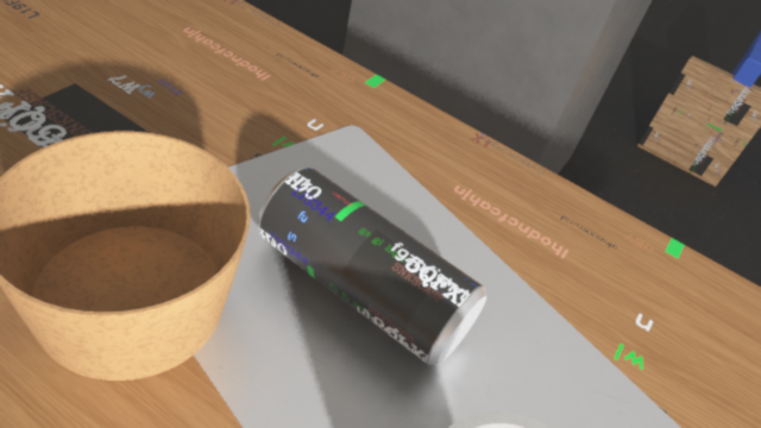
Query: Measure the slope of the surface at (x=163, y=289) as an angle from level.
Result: 0°.
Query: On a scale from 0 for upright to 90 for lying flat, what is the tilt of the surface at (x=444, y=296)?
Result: 70°.
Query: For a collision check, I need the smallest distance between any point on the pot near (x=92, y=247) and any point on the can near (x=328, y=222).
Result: 2 centimetres.
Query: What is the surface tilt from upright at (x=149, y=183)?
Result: 9°.
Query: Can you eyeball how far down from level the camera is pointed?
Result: 44°.
